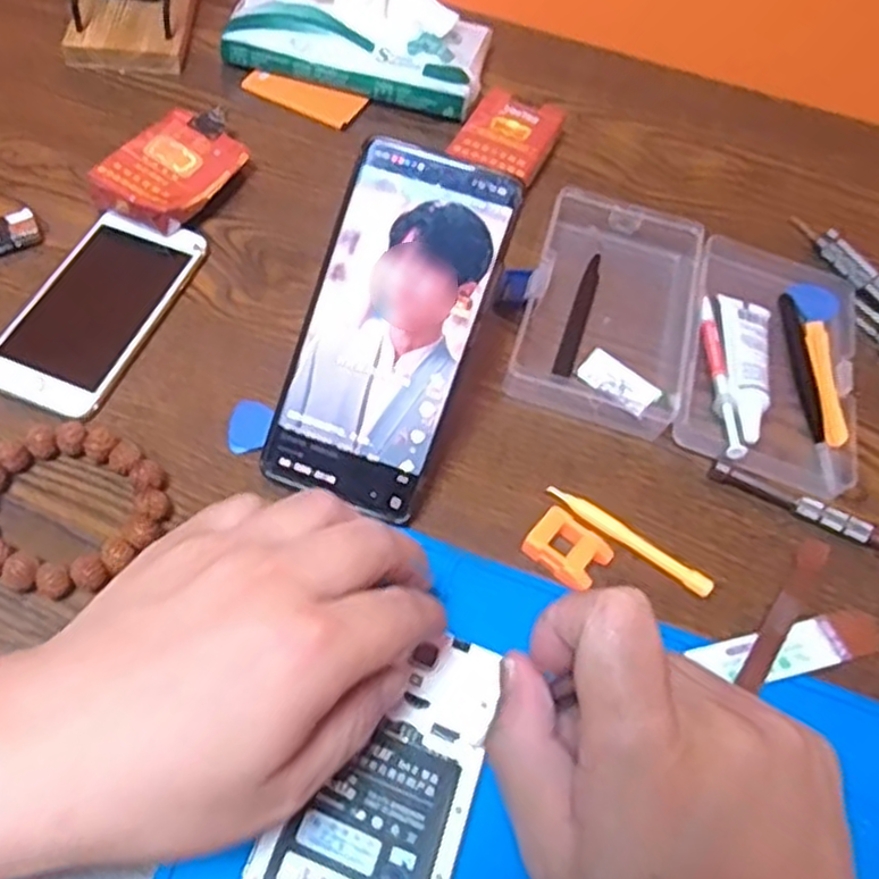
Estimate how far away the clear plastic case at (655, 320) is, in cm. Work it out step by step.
Edges: (525, 306), (856, 416)
Real span across the line of sight ≈ 19.1 cm
Span in pixels = √((856 - 525)² + (416 - 306)²) = 349 px
Focal length ≈ 830 px
Depth = focal length · real span / span in pixels = 830 · 19.1 / 349 = 45.4 cm
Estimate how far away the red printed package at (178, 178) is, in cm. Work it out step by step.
Edges: (100, 207), (219, 116)
Real span across the line of sight ≈ 8.9 cm
Span in pixels = √((219 - 100)² + (207 - 116)²) = 150 px
Depth = focal length · real span / span in pixels = 830 · 8.9 / 150 = 49.2 cm
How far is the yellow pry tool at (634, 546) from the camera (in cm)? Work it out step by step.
Edges: (548, 486), (711, 592)
Real span across the line of sight ≈ 9.0 cm
Span in pixels = √((711 - 548)² + (592 - 486)²) = 194 px
Depth = focal length · real span / span in pixels = 830 · 9.0 / 194 = 38.5 cm
